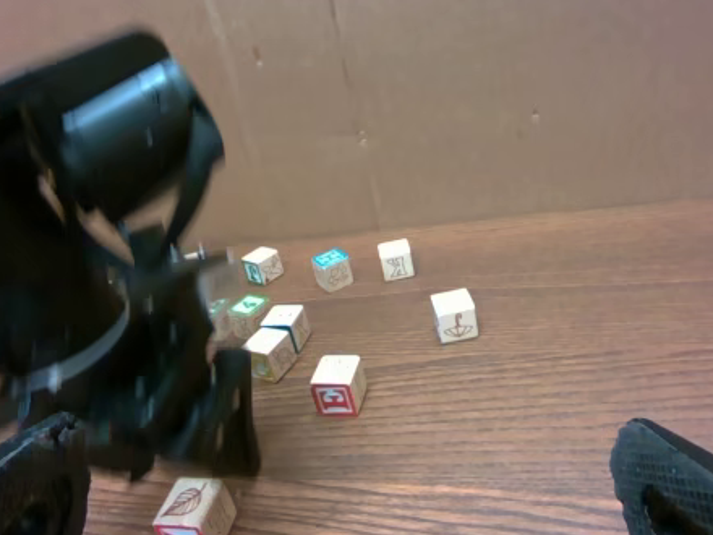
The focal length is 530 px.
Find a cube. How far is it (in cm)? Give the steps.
Position in the image: (193, 521)
Endpoints: (159, 511), (235, 511)
Size in pixels = 235 - 159 = 76 px
Real size ≈ 4.3 cm
Distance = focal length * real size / size in pixels = 530 * 4.3 / 76 = 30.0 cm
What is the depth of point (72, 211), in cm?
20.5
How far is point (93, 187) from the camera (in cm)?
19.5
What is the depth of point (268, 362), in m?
0.413
